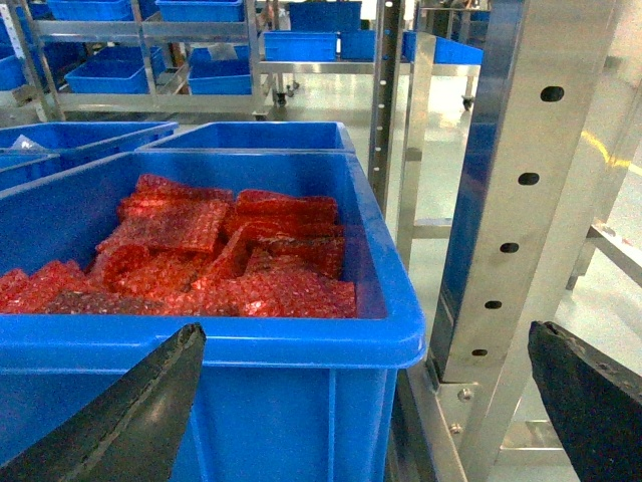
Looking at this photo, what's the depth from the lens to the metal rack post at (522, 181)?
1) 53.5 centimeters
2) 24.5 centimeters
2
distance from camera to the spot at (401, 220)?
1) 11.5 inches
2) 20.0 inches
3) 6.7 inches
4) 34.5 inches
4
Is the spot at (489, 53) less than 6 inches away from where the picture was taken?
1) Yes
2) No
2
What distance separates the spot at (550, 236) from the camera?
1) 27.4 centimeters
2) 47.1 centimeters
1
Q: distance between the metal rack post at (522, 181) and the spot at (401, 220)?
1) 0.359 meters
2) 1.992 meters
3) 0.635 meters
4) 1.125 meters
3
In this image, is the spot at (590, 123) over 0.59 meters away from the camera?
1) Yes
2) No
2
